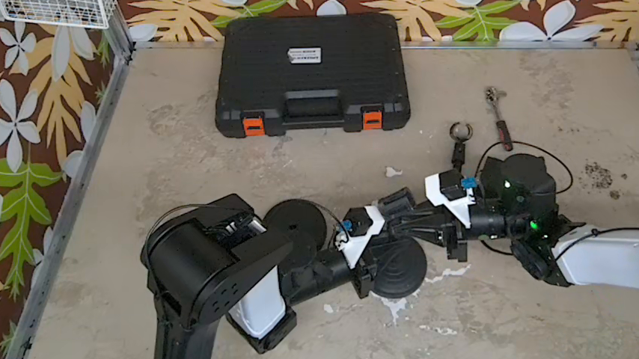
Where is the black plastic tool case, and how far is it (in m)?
(277, 72), 1.087 m
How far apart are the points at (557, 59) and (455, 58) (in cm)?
22.5
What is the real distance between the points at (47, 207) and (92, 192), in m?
0.075
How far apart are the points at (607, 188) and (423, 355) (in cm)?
45.9
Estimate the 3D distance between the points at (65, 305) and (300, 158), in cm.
45.2
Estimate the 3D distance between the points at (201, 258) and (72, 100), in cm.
69.4
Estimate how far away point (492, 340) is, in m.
0.840
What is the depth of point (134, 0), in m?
1.173
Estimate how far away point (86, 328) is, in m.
0.859
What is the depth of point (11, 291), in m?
0.874
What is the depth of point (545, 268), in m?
0.699
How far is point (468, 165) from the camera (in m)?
1.007
